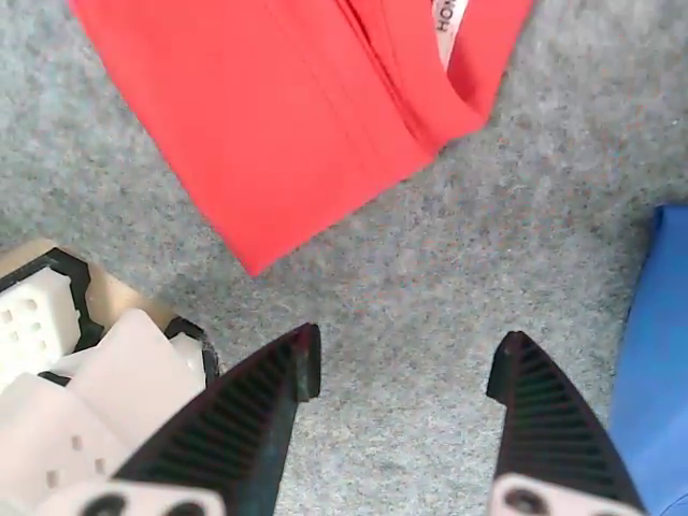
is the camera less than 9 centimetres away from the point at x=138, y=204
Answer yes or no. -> no
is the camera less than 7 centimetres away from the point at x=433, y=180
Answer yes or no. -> no
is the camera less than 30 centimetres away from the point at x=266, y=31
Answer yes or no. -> yes
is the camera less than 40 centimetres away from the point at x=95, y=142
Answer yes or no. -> yes
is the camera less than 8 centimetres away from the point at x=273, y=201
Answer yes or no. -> no
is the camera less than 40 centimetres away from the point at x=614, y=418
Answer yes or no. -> yes
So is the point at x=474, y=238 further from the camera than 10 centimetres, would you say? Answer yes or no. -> yes
